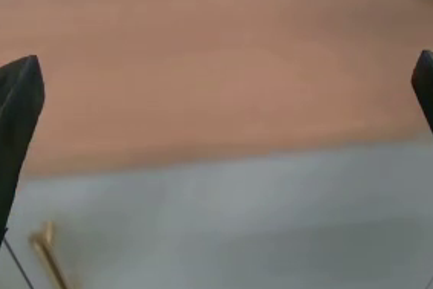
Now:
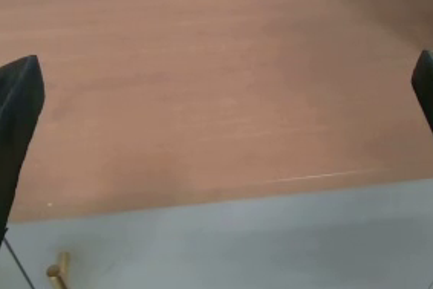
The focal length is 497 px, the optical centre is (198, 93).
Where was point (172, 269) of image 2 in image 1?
[173, 241]
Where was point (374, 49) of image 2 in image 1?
[386, 6]
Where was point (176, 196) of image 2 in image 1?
[179, 151]
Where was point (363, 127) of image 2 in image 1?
[378, 82]
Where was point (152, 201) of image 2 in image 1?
[152, 156]
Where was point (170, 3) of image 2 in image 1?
out of view
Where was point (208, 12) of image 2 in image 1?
out of view
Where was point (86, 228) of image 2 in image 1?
[82, 191]
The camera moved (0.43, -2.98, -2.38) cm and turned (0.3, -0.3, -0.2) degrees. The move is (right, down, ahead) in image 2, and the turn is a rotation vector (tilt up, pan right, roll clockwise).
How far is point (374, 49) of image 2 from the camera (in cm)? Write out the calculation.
Same point in image 1: (386, 6)
Lens distortion: small
Without the rotation = (386, 6) rotated by (-0.3, 0.3, 0.2) degrees = (389, 9)
Parallax in y = 9 - 49 = -40 px
Pixels from centre = 9 - 93 = -84 px
Depth = (focal length * move down - pixels from centre * move ahead) / parallax = (497 * (-2.98) - (-84) * (-2.38)) / (-40) = (-1481.06 - 199.92) / (-40) = -1680.98 / (-40) = 42.0 cm
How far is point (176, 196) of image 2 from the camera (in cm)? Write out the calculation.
Same point in image 1: (179, 151)
Lens distortion: small
Without the rotation = (179, 151) rotated by (-0.3, 0.3, 0.2) degrees = (181, 154)
Parallax in y = 154 - 196 = -42 px
Pixels from centre = 154 - 93 = 61 px
Depth = (focal length * move down - pixels from centre * move ahead) / parallax = (497 * (-2.98) - 61 * (-2.38)) / (-42) = (-1481.06 - (-145.18)) / (-42) = -1335.88 / (-42) = 31.8 cm
